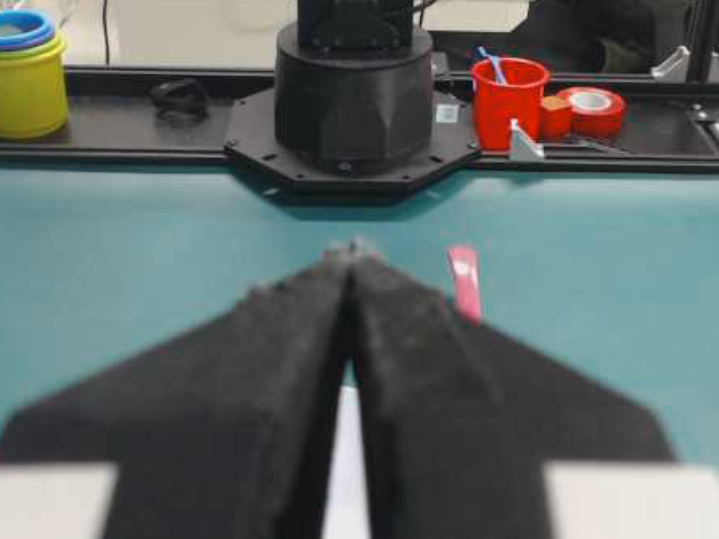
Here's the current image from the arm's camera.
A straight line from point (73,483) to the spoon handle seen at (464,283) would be 22.1 inches long.
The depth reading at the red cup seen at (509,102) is 30.9 inches.
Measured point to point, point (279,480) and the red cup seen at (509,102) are 29.1 inches apart.
